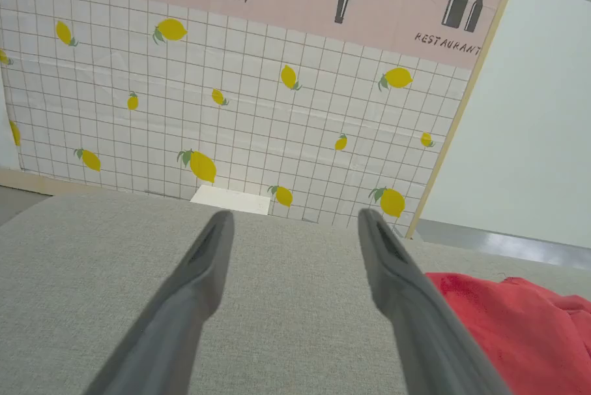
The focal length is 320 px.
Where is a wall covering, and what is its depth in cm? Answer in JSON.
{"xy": [260, 83], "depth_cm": 86.5}
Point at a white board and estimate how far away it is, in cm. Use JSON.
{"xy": [573, 167], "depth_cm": 112.7}
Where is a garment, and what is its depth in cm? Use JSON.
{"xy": [563, 351], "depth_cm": 22.9}
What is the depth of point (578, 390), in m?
0.212
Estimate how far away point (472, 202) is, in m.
1.202
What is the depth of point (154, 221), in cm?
41.5
